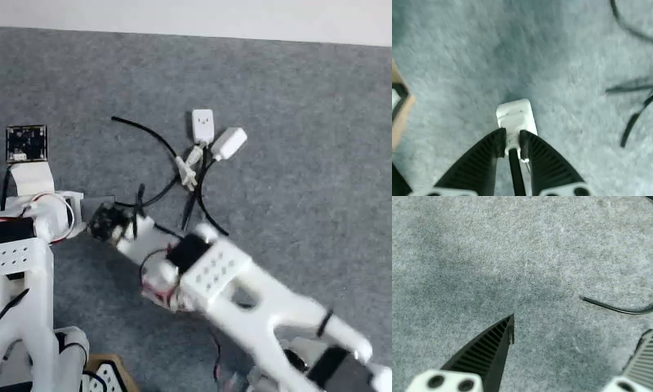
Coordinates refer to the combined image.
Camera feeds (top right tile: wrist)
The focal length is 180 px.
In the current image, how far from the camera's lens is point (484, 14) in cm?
12.5

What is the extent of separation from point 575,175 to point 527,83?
0.08 meters

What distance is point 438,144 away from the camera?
0.16 m

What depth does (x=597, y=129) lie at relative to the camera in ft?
0.50

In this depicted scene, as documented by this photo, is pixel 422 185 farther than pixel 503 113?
Yes

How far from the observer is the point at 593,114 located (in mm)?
149

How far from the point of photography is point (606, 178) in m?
0.17

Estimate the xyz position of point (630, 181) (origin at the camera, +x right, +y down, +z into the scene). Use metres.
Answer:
(0.100, 0.079, 0.175)

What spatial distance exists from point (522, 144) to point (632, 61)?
101mm

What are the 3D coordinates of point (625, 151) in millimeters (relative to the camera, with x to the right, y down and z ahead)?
(88, 47, 162)

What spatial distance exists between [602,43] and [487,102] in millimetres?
96

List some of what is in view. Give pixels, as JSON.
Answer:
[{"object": "white plug", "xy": [515, 115]}]

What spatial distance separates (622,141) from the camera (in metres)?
0.16

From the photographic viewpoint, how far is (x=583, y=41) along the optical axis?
13.1 centimetres

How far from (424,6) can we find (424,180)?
0.487ft

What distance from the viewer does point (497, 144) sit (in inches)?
4.24

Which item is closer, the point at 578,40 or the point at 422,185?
the point at 578,40
